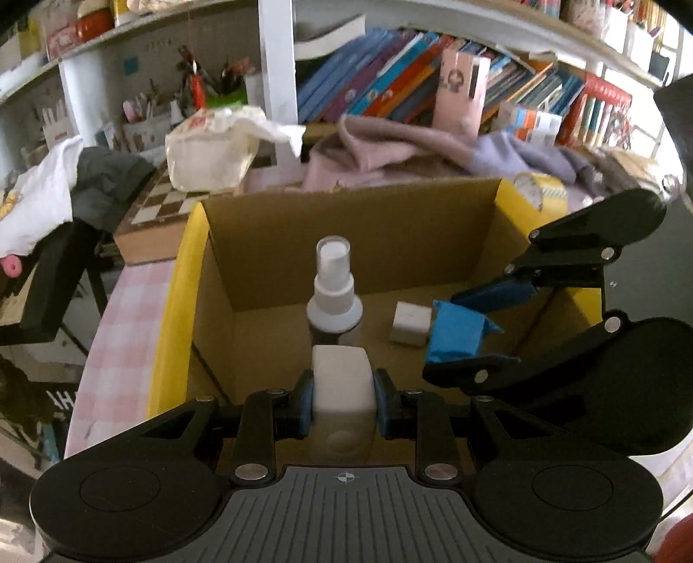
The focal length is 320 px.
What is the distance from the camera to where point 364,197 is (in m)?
0.218

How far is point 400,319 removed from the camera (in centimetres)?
24.5

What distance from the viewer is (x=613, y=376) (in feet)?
0.255

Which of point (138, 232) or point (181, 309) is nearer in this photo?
point (181, 309)

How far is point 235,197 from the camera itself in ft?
0.663

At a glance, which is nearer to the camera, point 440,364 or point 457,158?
point 440,364

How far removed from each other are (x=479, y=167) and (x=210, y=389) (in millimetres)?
446

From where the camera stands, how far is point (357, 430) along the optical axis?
0.414ft

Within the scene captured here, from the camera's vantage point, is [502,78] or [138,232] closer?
[138,232]

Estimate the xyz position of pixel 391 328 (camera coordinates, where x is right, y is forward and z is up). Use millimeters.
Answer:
(37, 273, -24)

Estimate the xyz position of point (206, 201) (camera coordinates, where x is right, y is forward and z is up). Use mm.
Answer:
(-96, 198, 67)

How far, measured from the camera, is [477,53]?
43.3 cm

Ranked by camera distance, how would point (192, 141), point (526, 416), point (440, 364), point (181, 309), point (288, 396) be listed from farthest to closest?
1. point (192, 141)
2. point (440, 364)
3. point (181, 309)
4. point (288, 396)
5. point (526, 416)

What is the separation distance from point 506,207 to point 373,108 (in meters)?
0.403

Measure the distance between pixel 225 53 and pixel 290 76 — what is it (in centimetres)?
29.9

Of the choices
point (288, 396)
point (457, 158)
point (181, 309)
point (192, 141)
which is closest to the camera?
point (288, 396)

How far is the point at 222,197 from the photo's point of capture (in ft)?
0.659

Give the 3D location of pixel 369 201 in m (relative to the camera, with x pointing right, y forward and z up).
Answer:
(0.015, 0.221, 0.070)

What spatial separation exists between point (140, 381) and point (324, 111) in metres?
0.509

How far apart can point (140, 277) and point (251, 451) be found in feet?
1.089

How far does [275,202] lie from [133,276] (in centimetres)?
22.8

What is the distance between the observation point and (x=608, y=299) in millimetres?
97

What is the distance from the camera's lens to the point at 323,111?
1.660 feet
